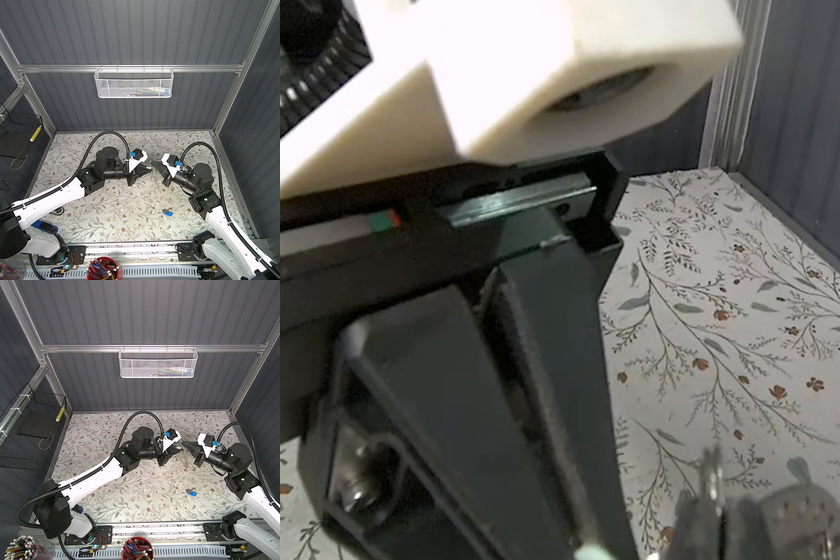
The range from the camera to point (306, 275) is 13 cm.
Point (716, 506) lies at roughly 9 cm from the camera.
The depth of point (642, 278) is 71 cm.
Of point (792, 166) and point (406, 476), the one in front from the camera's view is point (406, 476).
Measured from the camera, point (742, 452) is 53 cm away.
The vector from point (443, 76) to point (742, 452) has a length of 50 cm.
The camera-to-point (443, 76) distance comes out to 8 cm.
